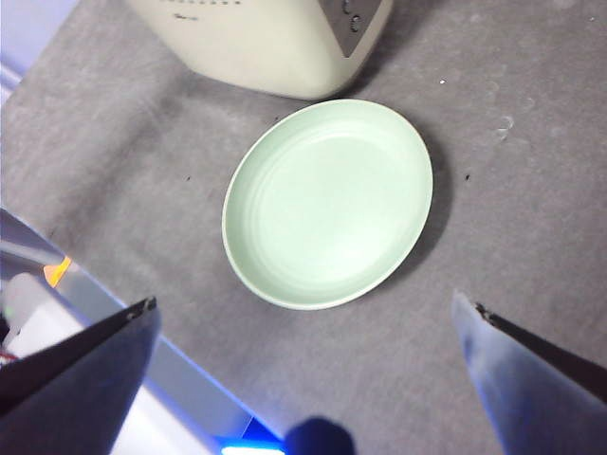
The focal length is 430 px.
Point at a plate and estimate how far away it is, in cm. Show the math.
Position in the image: (326, 205)
Endpoints: (246, 285), (409, 122)
Apparent size = sqrt((409 - 246)**2 + (285 - 122)**2) = 231 px
Physical size ~ 19.6 cm
Distance = focal length * physical size / apparent size = 430 * 19.6 / 231 = 36.5 cm
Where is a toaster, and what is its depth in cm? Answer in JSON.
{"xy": [266, 47], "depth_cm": 36.9}
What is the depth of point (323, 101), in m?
0.439
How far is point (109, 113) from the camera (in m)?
0.590
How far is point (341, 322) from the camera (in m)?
0.349
